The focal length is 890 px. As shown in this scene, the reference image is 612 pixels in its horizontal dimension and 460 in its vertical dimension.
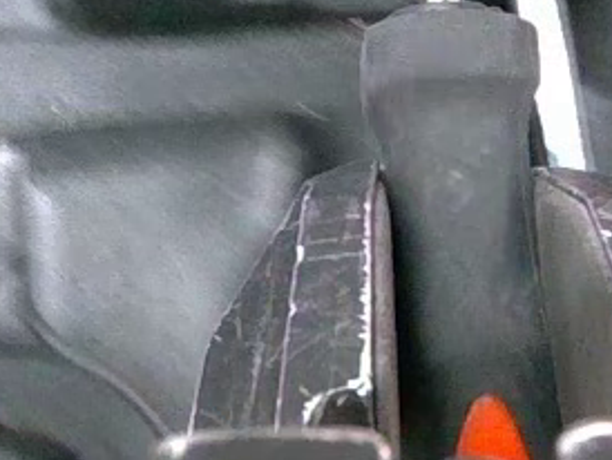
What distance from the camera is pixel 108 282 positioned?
0.347ft

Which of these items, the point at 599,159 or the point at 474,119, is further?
the point at 599,159

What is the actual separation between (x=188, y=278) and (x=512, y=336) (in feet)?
0.132

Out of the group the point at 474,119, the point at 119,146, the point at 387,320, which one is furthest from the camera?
the point at 119,146

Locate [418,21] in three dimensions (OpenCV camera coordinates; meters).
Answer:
(0.012, -0.022, 0.090)

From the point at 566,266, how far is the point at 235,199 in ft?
0.146

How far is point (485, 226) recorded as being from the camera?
8.6cm

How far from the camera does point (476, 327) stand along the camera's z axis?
83mm

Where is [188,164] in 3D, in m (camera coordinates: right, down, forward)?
(-0.014, -0.008, 0.110)

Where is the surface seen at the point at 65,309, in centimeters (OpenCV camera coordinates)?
(-2.7, 0.9, 10.6)

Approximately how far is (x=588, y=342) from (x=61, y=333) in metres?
0.061

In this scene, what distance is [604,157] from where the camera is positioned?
11.5 centimetres

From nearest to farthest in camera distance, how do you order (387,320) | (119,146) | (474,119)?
(387,320) < (474,119) < (119,146)

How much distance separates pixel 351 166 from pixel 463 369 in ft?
0.078

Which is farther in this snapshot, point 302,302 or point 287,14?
point 287,14

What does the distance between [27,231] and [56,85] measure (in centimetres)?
1.8

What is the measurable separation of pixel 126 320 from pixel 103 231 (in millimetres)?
11

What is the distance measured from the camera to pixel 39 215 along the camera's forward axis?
109mm

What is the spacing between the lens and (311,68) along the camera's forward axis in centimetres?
11.6

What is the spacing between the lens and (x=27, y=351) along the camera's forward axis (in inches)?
4.12

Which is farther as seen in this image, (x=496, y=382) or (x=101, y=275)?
(x=101, y=275)

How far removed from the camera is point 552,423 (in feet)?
0.266

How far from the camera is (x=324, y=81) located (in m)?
0.116
